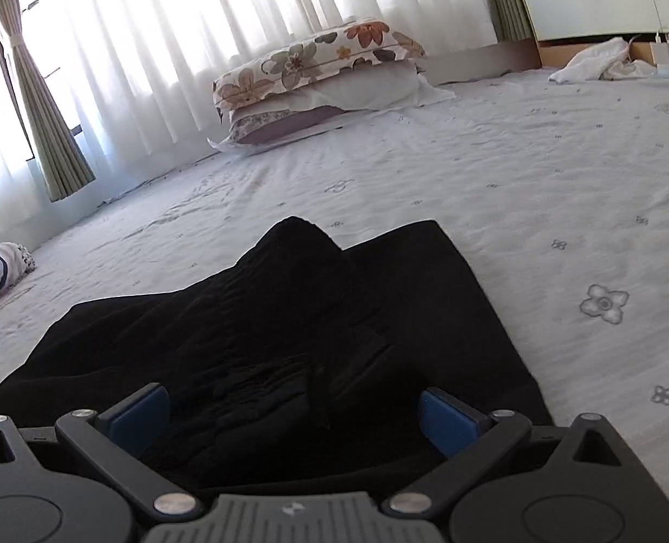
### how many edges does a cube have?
twelve edges

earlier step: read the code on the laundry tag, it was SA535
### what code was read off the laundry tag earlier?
the laundry tag's code was SA535.

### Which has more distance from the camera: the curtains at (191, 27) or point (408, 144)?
The curtains at (191, 27)

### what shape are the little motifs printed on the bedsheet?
small flowers with rounded petals

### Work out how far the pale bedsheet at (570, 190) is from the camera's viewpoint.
Around 32.9cm

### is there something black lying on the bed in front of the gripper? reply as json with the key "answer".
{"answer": "yes"}

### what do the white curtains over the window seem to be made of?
they seem to be made of thin, sheer fabric.

